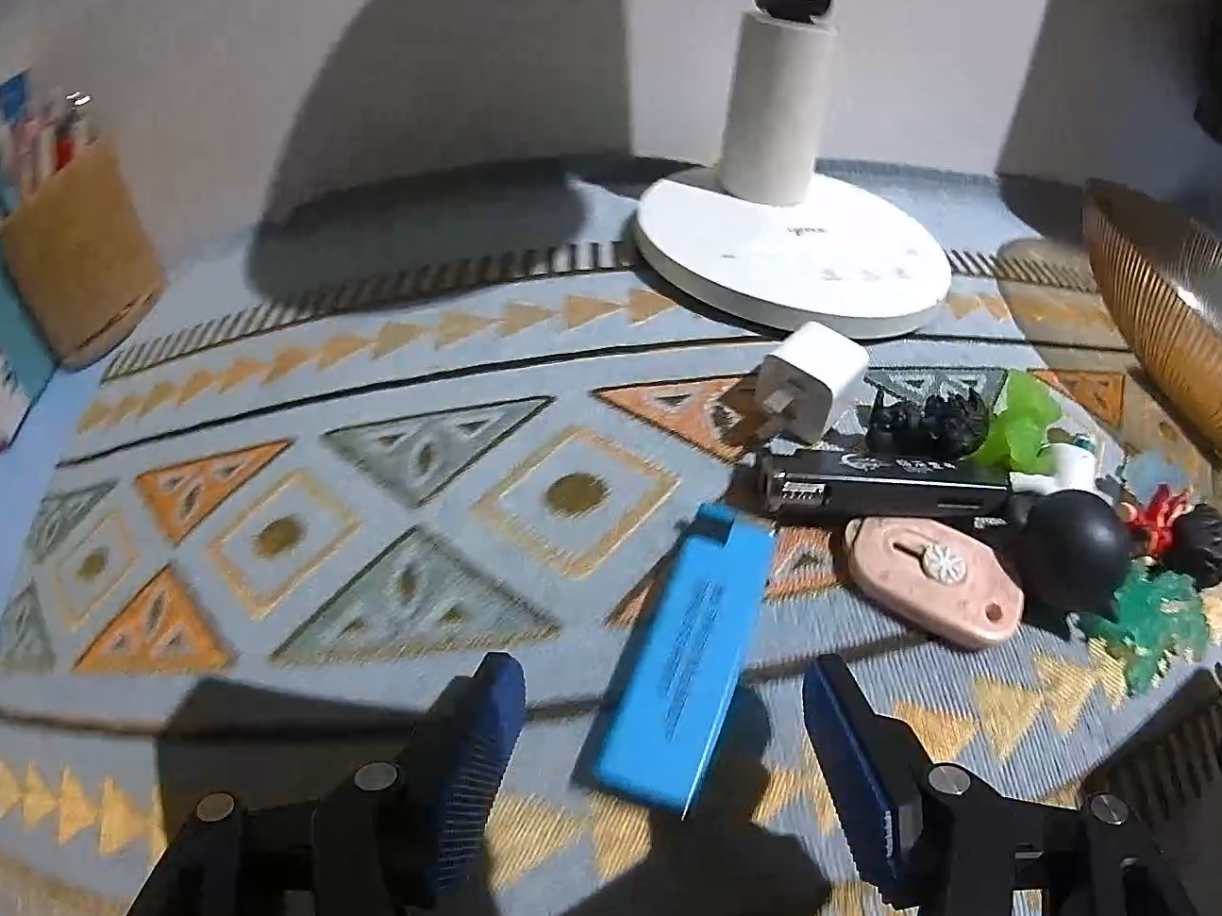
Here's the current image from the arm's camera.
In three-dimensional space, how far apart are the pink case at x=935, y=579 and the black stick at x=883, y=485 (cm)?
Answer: approx. 3.1 cm
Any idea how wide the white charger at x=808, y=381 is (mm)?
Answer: approx. 29 mm
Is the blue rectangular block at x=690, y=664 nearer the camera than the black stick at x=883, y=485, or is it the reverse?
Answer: the blue rectangular block
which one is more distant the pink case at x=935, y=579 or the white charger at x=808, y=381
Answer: the white charger
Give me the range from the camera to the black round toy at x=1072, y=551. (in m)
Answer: approx. 0.135 m
